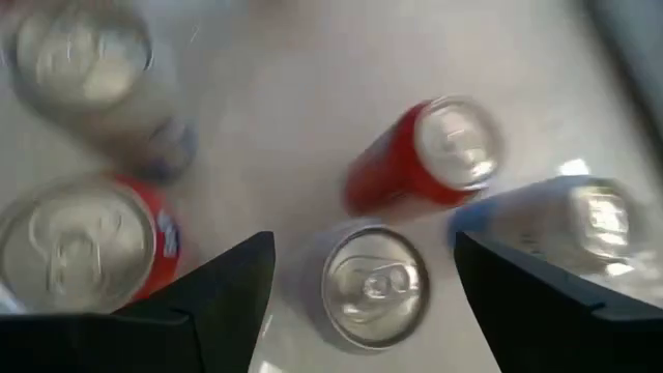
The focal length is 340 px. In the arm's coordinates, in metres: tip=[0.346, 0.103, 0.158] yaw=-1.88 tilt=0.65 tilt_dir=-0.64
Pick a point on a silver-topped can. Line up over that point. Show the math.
Silver-topped can: at (375, 285)
Spot straight below the gripper: (335, 251)
Offset right in the picture ≈ 0.020 m
Offset up in the picture ≈ -0.014 m
Picture right, in the arm's axes = (cos(yaw), sin(yaw)) = (cos(-1.88), sin(-1.88)) = (-0.304, -0.953)
Picture up, in the arm's axes = (-sin(yaw), cos(yaw)) = (0.953, -0.304)
Move = offset right * picture right + offset up * picture up = 0.020 * (-0.304, -0.953) + (-0.014) * (0.953, -0.304) = (-0.019, -0.015) m
Goal = tip + move = (0.346, 0.103) + (-0.019, -0.015) = (0.327, 0.088) m
Length of the move = sqrt((-0.019)^2 + (-0.015)^2) = 0.024 m
Lined up already (within 0.02 m)? 0.024 >= 0.02, so no
